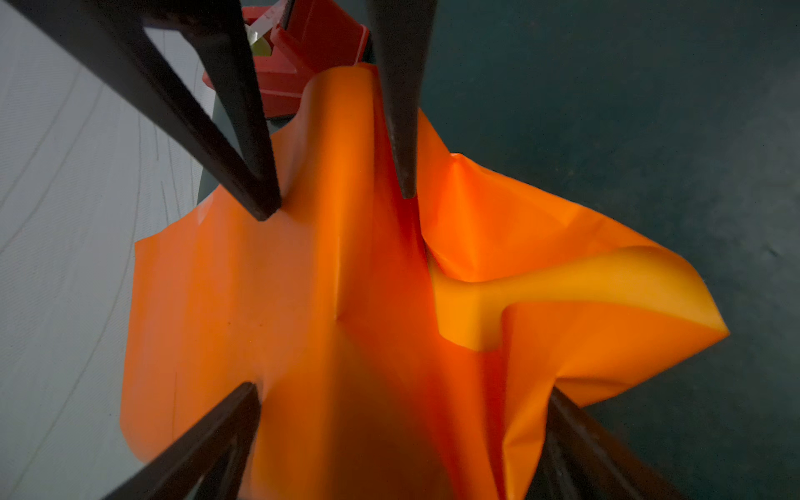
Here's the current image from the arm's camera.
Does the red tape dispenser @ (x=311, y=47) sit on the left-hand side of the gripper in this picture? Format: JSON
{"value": true}
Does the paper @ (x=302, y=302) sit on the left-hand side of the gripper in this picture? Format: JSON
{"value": true}
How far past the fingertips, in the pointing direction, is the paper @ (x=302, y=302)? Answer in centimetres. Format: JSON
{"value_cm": 0.6}
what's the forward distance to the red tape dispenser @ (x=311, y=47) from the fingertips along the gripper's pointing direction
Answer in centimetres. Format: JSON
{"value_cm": 16.4}
